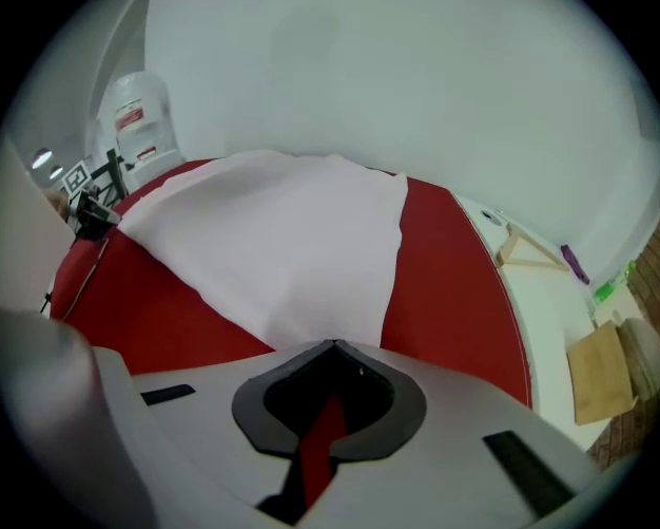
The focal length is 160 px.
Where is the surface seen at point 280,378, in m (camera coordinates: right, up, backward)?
(-0.023, -0.052, -0.063)

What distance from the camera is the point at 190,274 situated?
13.1 centimetres

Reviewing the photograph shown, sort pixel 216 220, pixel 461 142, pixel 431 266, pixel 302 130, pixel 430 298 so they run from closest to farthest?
1. pixel 430 298
2. pixel 431 266
3. pixel 216 220
4. pixel 461 142
5. pixel 302 130

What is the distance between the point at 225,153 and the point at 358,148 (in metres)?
0.565

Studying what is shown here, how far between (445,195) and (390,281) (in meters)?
0.363

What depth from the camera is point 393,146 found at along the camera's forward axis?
370 millimetres

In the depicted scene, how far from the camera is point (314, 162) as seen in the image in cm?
39.4

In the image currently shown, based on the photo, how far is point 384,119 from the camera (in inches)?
12.94

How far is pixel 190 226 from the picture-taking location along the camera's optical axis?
0.594 ft

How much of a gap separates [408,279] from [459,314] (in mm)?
61

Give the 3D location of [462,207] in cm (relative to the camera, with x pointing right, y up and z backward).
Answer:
(31.5, 13.7, -30.2)

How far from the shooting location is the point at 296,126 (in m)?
0.405

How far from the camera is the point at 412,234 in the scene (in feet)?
0.664

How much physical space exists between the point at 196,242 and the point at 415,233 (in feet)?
0.940

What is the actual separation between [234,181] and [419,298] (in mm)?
370

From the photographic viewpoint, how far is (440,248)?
0.187 metres

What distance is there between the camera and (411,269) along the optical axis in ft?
0.522

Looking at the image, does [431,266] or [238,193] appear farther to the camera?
[238,193]

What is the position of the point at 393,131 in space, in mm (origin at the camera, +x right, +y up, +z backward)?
(172, 363, -342)

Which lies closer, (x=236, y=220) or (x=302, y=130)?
(x=236, y=220)

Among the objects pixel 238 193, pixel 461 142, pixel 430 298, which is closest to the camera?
pixel 430 298

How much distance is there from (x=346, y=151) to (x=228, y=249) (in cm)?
45.1

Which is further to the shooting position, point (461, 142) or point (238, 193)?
point (461, 142)
